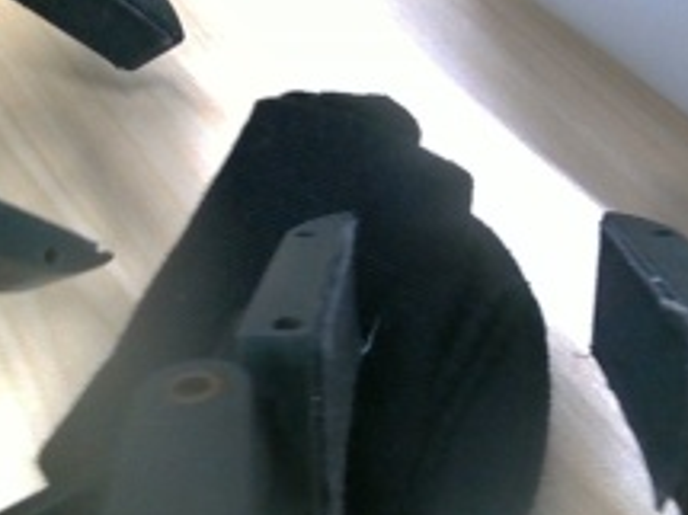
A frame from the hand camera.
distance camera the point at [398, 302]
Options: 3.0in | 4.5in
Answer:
4.5in
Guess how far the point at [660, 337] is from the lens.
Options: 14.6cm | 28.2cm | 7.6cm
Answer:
7.6cm
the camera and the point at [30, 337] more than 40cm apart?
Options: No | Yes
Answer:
No
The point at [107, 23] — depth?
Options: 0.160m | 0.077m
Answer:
0.160m
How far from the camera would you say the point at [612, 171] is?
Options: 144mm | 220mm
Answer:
144mm
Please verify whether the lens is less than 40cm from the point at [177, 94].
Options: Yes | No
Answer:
Yes
